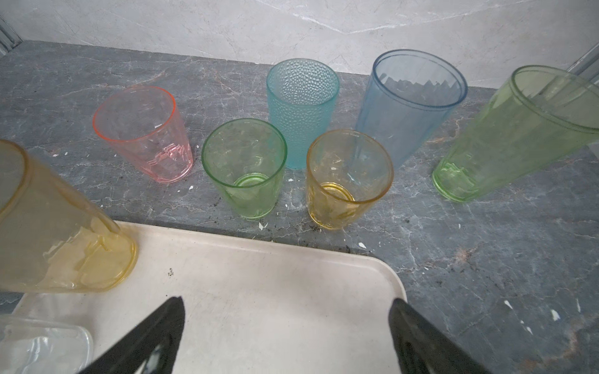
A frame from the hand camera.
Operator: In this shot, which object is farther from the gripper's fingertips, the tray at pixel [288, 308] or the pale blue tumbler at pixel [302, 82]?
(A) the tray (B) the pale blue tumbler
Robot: B
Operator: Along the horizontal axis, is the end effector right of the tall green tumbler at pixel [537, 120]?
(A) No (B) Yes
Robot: A
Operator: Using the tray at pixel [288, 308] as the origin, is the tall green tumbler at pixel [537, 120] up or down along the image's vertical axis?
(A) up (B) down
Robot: A
